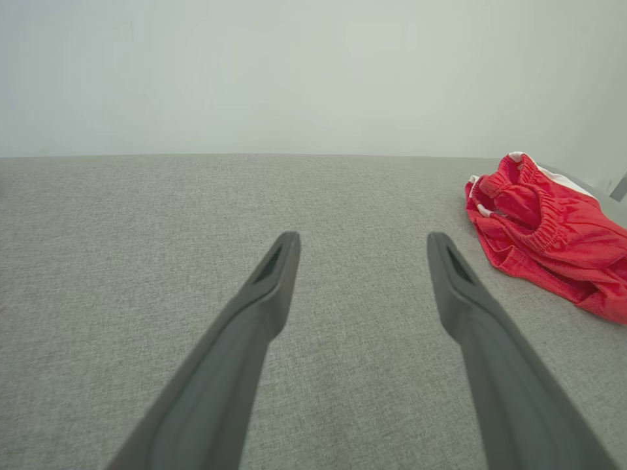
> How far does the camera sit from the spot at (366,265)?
approx. 9.4 in
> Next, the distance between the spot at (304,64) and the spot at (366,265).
approx. 14.2 in
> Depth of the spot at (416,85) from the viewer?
approx. 20.3 in
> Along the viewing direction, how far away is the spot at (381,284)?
approx. 8.9 in
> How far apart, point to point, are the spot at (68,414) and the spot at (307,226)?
approx. 7.1 in
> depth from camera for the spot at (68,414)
approx. 5.8 in
